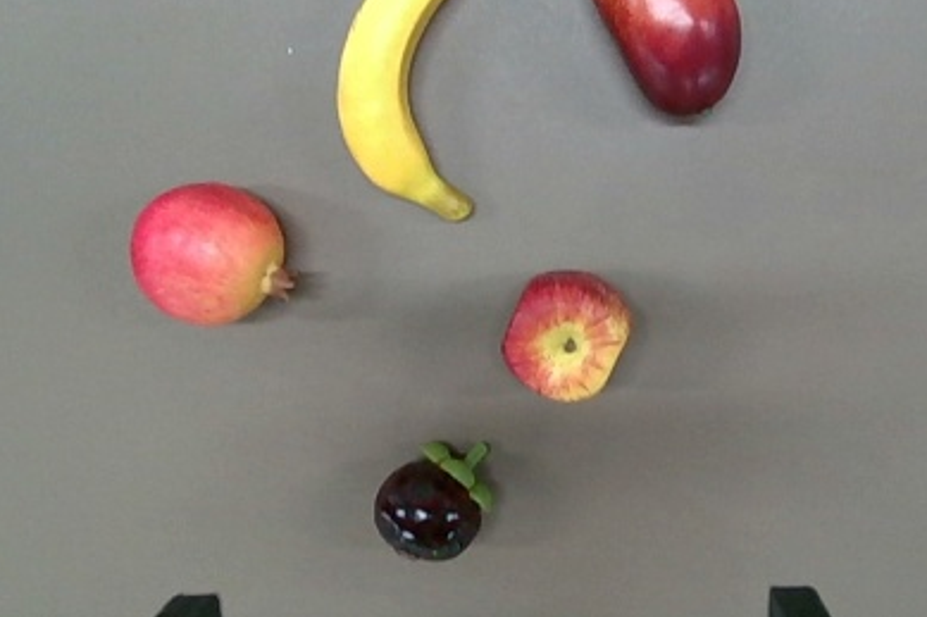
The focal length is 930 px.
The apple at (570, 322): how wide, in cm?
6.0
